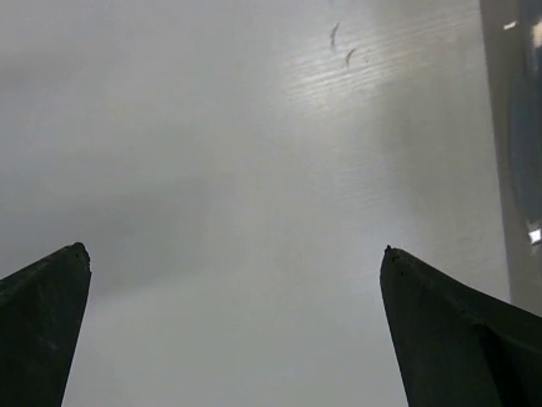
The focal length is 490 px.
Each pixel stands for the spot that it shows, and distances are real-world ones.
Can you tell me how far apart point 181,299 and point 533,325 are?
26.5 centimetres

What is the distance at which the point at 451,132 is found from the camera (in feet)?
1.069

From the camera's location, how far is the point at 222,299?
0.330m

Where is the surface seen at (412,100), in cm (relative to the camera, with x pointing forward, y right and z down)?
(31.7, 9.2, -6.7)

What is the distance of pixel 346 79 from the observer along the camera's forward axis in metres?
0.308

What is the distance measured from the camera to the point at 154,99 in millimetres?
295

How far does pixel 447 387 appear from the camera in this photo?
100 mm

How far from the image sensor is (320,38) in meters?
0.300

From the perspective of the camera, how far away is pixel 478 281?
0.355 meters

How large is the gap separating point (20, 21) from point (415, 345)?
0.903 feet

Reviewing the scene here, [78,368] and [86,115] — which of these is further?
[78,368]

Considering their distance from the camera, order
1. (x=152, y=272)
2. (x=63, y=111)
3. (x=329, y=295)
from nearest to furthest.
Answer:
1. (x=63, y=111)
2. (x=152, y=272)
3. (x=329, y=295)

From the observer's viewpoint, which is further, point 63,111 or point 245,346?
point 245,346

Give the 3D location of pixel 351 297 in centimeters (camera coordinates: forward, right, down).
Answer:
(34.4, 5.6, 6.6)

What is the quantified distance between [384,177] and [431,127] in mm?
45

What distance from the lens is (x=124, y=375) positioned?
1.095ft

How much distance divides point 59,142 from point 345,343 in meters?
0.235

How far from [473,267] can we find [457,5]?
17.8 cm

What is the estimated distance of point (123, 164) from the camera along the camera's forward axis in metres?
0.301

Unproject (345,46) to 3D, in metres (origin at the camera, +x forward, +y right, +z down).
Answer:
(0.304, 0.046, -0.097)

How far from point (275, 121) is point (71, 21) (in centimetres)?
13.3

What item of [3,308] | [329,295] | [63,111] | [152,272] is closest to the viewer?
[3,308]

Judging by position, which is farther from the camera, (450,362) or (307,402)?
(307,402)
